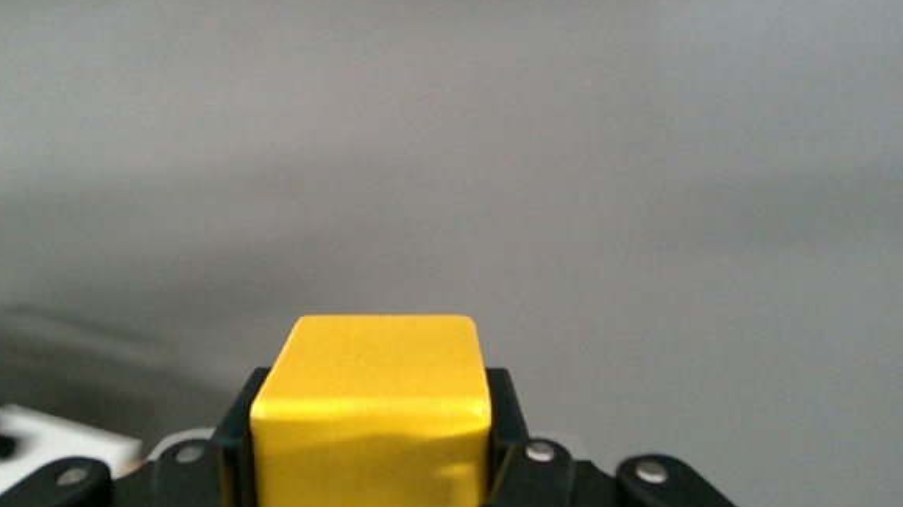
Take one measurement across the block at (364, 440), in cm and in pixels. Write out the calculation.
True size ≈ 4.7 cm
Edges: (253, 440), (487, 440)
Size in the image = 487 - 253 = 234 px
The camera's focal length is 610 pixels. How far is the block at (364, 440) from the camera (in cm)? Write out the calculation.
Depth = focal length · true size / size in the image = 610 · 4.7 / 234 = 12.3 cm
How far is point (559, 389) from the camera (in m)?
0.540
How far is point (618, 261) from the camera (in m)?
0.497
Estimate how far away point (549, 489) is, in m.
0.103
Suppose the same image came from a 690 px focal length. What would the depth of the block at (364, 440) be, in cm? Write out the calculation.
Depth = focal length · true size / size in the image = 690 · 4.7 / 234 = 13.9 cm
